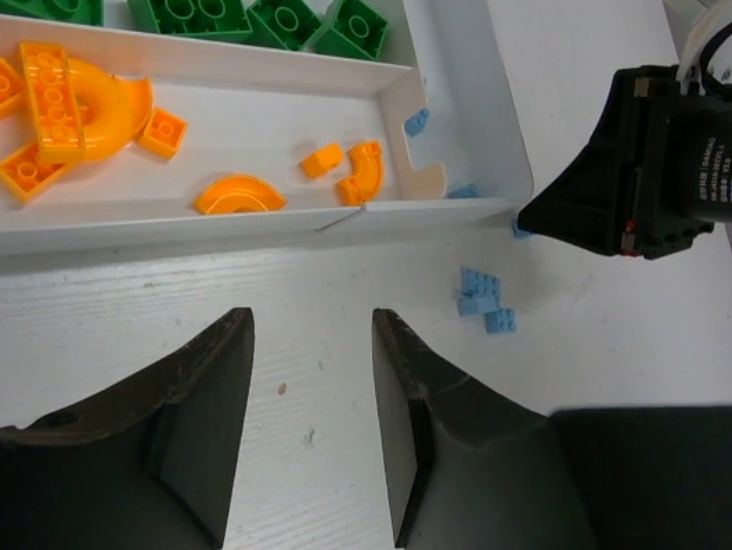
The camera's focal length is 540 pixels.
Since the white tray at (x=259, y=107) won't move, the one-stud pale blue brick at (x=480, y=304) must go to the left in the image to meet it.
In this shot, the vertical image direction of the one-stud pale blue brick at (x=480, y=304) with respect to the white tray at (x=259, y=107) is down.
